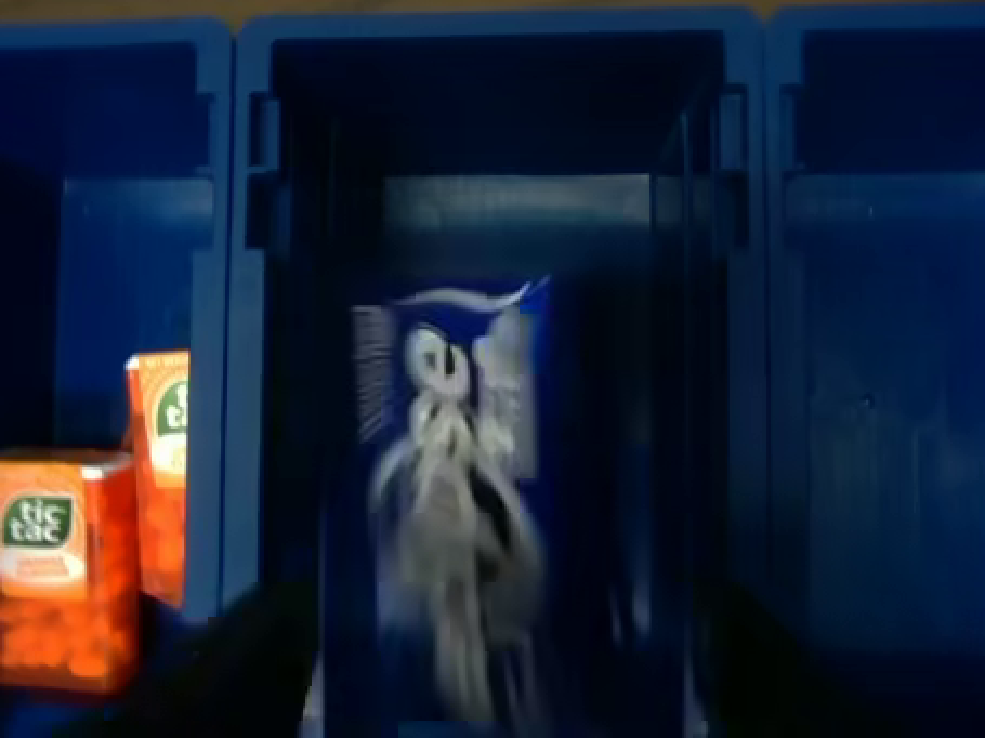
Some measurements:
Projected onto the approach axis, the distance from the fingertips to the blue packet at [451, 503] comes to 4.7 centimeters.
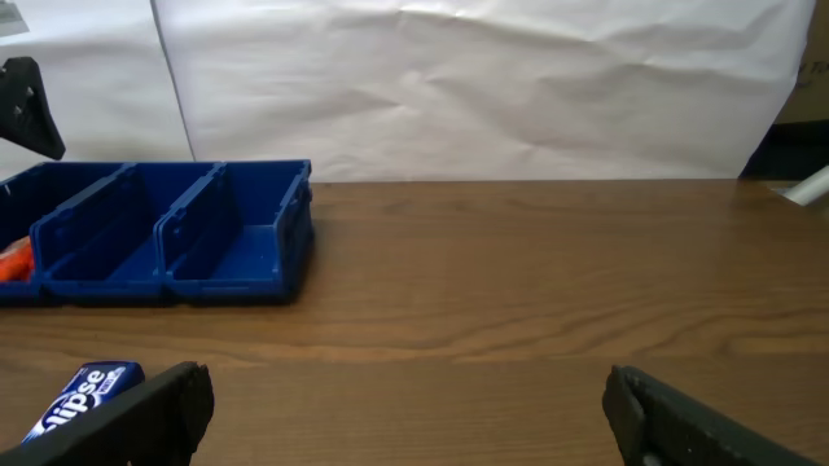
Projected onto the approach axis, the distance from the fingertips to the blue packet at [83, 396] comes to 10.8 centimeters.
